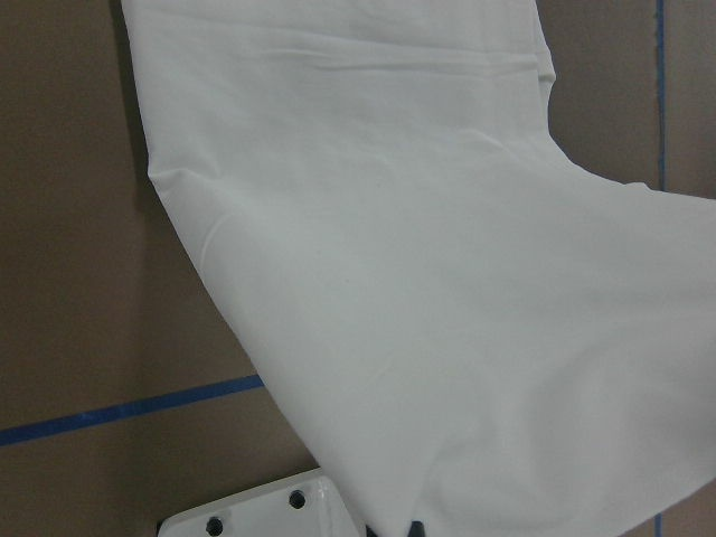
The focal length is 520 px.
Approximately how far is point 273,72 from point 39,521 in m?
0.326

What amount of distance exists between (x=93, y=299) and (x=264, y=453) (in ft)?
0.532

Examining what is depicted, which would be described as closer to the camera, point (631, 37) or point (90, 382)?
point (90, 382)

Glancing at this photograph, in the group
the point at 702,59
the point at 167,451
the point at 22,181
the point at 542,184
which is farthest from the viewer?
the point at 702,59

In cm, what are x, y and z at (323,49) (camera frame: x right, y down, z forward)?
(-2.4, -15.2, 35.7)

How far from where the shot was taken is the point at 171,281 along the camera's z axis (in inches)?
13.52

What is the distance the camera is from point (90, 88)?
12.37 inches

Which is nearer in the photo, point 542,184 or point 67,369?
point 67,369

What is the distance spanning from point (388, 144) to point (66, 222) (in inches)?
8.75

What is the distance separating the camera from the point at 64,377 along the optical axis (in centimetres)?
32.4

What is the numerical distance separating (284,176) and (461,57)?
175 millimetres

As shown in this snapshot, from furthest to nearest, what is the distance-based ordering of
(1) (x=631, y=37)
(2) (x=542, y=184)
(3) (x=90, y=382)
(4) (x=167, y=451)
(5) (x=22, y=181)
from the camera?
(1) (x=631, y=37)
(2) (x=542, y=184)
(4) (x=167, y=451)
(3) (x=90, y=382)
(5) (x=22, y=181)

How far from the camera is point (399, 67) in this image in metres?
0.386

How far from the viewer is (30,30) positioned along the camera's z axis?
0.299 m

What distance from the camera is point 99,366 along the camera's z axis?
1.089 feet

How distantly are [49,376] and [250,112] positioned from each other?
20.9cm

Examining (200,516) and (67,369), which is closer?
(67,369)

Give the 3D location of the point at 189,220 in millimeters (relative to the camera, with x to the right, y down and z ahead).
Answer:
(-106, -32, 327)

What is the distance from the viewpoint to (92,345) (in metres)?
0.329

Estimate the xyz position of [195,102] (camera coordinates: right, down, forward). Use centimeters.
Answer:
(-10.4, -10.8, 33.1)

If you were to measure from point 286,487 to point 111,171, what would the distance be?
0.797 ft

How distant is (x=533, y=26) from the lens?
0.440 meters

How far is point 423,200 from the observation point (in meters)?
0.393
